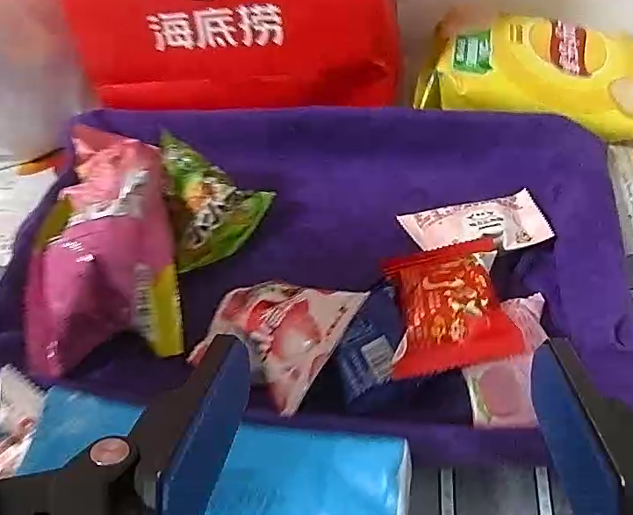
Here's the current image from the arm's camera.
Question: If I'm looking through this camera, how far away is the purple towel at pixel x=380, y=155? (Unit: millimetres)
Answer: 336 mm

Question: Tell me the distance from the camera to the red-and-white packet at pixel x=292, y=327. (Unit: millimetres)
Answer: 247 mm

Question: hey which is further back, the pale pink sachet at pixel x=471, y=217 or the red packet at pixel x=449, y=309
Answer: the pale pink sachet

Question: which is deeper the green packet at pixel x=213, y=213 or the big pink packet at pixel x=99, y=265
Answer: the green packet

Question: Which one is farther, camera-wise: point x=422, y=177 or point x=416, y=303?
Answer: point x=422, y=177

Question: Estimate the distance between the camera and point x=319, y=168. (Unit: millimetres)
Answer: 344 mm

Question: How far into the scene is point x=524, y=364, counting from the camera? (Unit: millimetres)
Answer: 220 mm

